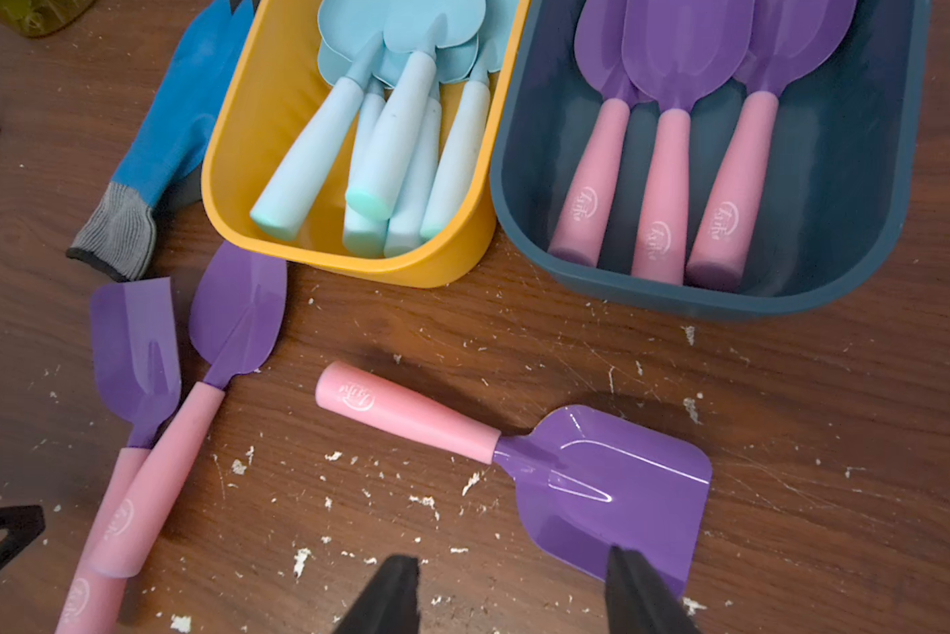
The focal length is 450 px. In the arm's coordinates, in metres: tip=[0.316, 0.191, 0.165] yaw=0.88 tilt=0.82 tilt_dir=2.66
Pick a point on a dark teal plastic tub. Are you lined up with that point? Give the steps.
Dark teal plastic tub: at (832, 215)
Going straight down, the gripper lands at: (559, 529)
Offset right in the image: about 0.140 m
Offset up in the image: about 0.139 m
Image right, in the arm's axes = (cos(yaw), sin(yaw)) = (cos(0.88), sin(0.88)) = (0.637, 0.771)
Image up, in the arm's axes = (-sin(yaw), cos(yaw)) = (-0.771, 0.637)
Move = offset right * image right + offset up * image up = 0.140 * (0.637, 0.771) + 0.139 * (-0.771, 0.637) = (-0.018, 0.196) m
New position = tip + move = (0.316, 0.191) + (-0.018, 0.196) = (0.298, 0.387) m
Length of the move = sqrt((-0.018)^2 + 0.196^2) = 0.197 m
Lined up (within 0.02 m)? 0.197 >= 0.02, so no
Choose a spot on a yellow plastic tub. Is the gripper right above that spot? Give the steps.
Yellow plastic tub: at (276, 94)
Going straight down, the gripper lands at: (559, 529)
Offset right in the image: about -0.163 m
Offset up in the image: about 0.233 m
Image right, in the arm's axes = (cos(yaw), sin(yaw)) = (cos(0.88), sin(0.88)) = (0.637, 0.771)
Image up, in the arm's axes = (-sin(yaw), cos(yaw)) = (-0.771, 0.637)
Move = offset right * image right + offset up * image up = -0.163 * (0.637, 0.771) + 0.233 * (-0.771, 0.637) = (-0.283, 0.023) m
New position = tip + move = (0.316, 0.191) + (-0.283, 0.023) = (0.033, 0.214) m
Length of the move = sqrt((-0.283)^2 + 0.023^2) = 0.284 m
Lined up (within 0.02 m)? 0.284 >= 0.02, so no
